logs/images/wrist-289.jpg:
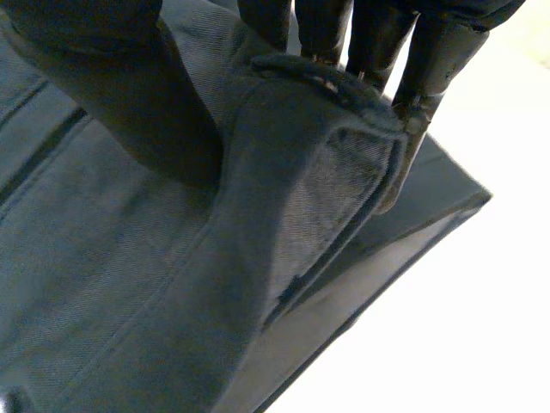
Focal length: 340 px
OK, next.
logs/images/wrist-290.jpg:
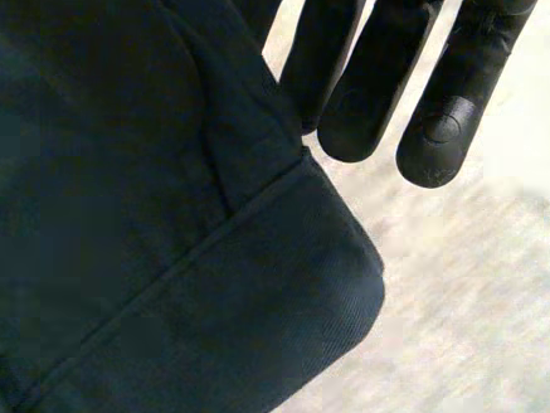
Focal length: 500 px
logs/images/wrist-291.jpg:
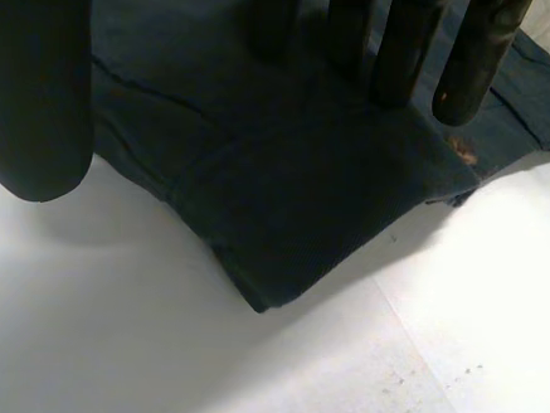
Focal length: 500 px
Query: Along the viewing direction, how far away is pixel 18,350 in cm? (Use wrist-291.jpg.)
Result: 10.2
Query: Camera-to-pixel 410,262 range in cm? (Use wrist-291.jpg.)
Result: 18.4
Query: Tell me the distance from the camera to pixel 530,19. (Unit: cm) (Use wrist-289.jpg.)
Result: 56.1
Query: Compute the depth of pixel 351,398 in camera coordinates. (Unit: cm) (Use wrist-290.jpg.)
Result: 64.5
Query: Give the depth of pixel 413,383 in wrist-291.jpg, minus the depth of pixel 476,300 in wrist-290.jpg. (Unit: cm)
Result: -46.7
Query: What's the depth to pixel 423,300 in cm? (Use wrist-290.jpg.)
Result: 63.3
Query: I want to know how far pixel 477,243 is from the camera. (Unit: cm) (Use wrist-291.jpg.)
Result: 21.8
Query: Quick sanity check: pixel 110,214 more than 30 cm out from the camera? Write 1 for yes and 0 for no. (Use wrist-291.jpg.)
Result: 0
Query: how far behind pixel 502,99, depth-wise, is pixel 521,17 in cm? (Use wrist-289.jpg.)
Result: 14.2
